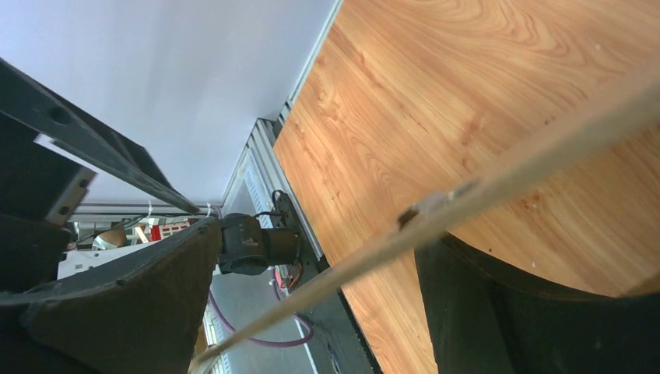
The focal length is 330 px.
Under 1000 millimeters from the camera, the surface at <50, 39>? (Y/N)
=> Y
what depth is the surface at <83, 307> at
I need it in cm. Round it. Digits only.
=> 7
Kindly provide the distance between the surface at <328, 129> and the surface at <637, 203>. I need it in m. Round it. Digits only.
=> 0.39
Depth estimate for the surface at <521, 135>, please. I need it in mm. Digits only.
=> 303
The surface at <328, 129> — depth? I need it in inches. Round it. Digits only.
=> 21
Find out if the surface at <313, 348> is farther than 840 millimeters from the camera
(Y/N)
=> N
